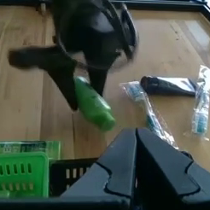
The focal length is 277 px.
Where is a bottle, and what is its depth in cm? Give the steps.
Location: (94, 107)
Edges: (82, 112), (100, 97)
Size in pixels = sqrt((100 - 82)**2 + (112 - 97)**2) = 23 px
Physical size ~ 3.3 cm
Depth = focal length * physical size / size in pixels = 277 * 3.3 / 23 = 39.7 cm
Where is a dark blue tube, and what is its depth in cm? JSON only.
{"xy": [168, 85], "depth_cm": 45.0}
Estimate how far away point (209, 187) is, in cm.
6.1
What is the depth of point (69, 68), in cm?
34.6
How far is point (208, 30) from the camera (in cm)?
66.2
